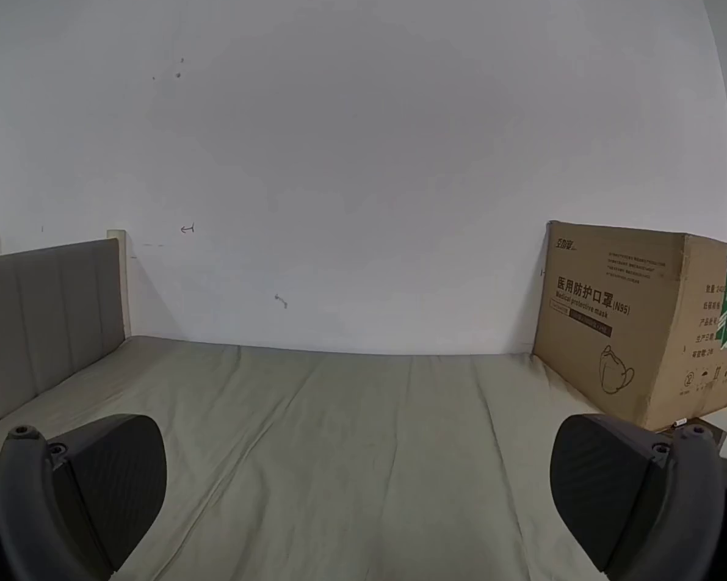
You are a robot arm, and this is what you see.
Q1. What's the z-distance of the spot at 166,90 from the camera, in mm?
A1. 943 mm

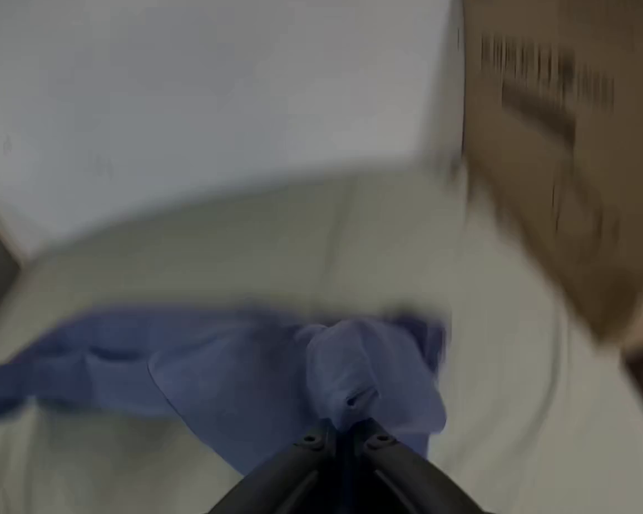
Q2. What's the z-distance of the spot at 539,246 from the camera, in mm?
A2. 414 mm

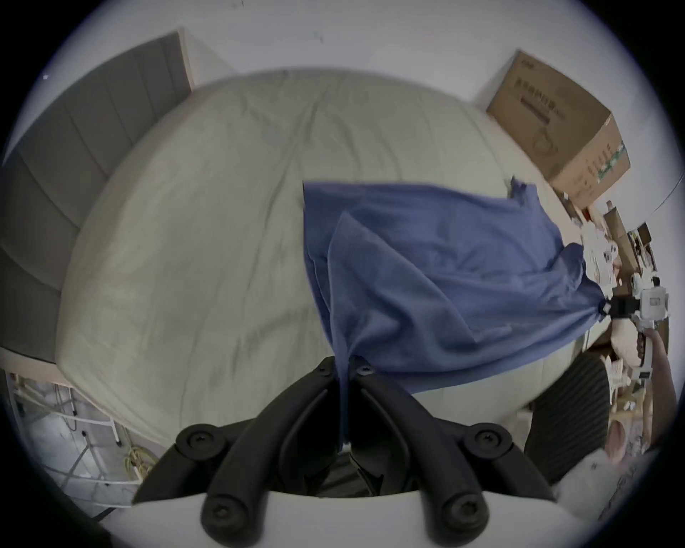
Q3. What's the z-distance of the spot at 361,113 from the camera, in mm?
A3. 375 mm

